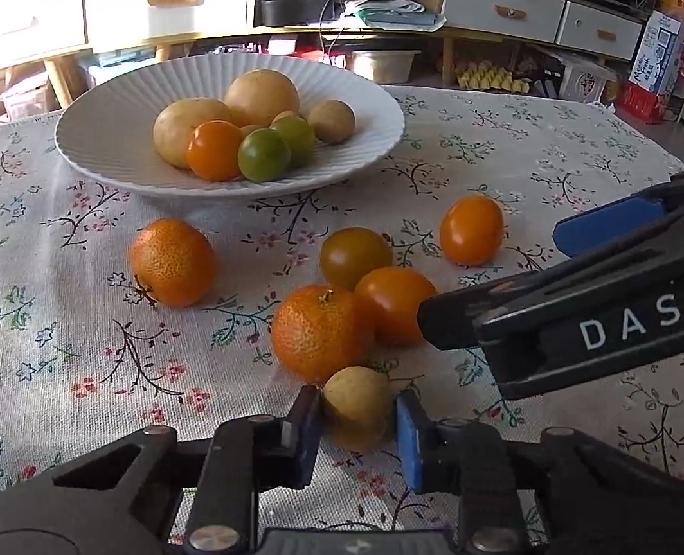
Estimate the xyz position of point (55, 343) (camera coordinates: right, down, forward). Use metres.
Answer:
(-0.116, 0.026, 0.167)

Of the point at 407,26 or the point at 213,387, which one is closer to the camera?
the point at 213,387

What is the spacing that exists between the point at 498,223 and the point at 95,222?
0.21 meters

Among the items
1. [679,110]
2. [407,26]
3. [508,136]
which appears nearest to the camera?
[508,136]

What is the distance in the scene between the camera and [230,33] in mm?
1035

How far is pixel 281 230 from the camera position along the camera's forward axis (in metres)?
0.24

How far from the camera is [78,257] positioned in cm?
20.8

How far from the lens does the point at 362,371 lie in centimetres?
14.9

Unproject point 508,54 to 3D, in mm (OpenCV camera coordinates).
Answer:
(578, -791, 1486)

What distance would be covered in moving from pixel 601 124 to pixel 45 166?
524mm

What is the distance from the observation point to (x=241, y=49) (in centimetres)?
107.3

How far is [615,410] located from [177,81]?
0.34m

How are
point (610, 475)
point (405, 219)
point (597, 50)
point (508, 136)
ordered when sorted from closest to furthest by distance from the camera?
point (610, 475) < point (405, 219) < point (508, 136) < point (597, 50)

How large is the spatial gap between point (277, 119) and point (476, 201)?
0.12 m

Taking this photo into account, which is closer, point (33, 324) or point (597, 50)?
point (33, 324)

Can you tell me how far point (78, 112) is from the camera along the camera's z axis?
0.829 ft

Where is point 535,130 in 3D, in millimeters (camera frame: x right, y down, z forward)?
(176, -136, 398)

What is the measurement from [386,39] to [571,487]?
4.367 ft

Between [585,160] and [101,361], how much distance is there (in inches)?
15.08

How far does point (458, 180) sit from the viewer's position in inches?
11.80

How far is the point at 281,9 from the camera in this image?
1023 millimetres

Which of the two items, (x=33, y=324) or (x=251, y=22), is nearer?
(x=33, y=324)

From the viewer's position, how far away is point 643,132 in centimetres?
145.5
